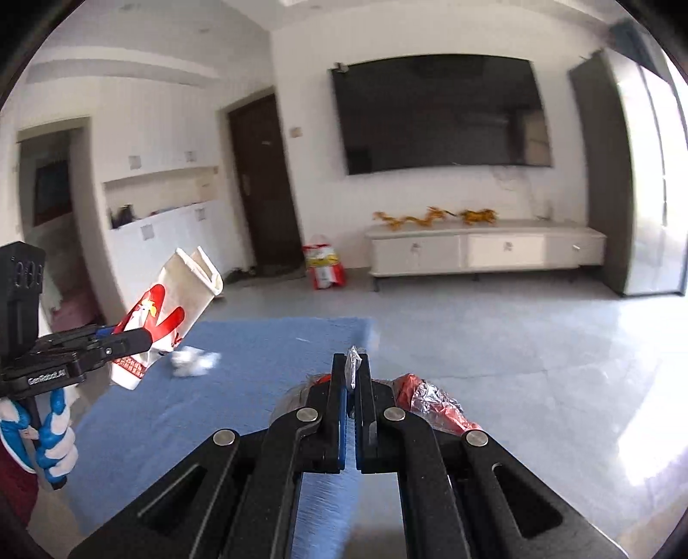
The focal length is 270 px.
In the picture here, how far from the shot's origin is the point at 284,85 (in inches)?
63.71

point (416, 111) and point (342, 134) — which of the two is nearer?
point (416, 111)

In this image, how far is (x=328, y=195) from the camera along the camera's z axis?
1939 mm

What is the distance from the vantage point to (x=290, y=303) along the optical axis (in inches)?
75.68

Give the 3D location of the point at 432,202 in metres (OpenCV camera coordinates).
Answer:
(0.591, -0.649, 1.746)

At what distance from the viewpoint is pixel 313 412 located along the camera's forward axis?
78 millimetres

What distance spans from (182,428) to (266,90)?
2932mm

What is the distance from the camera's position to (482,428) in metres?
0.700

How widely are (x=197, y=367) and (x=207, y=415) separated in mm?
128

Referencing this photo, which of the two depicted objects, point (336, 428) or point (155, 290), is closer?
point (336, 428)

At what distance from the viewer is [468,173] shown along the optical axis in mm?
1599

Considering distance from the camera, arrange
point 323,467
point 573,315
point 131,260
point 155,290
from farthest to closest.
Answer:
point 131,260 → point 573,315 → point 155,290 → point 323,467

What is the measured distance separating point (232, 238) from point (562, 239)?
10.348 ft

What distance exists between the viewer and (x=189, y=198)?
8.130ft

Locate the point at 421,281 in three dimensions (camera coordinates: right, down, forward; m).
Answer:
(0.528, -0.092, 1.901)

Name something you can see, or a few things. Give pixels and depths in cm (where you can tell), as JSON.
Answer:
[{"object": "red-and-yellow sack", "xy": [324, 265], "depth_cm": 195.3}, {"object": "dark door", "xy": [262, 185], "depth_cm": 270.1}, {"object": "clear plastic wrapper", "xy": [353, 366]}, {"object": "wall-mounted TV", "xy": [439, 112], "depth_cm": 142.9}, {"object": "white TV cabinet", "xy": [486, 252], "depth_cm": 154.6}, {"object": "grey floor", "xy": [516, 344], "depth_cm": 103.9}]

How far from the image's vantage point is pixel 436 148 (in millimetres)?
1555

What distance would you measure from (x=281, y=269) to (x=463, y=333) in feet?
6.396
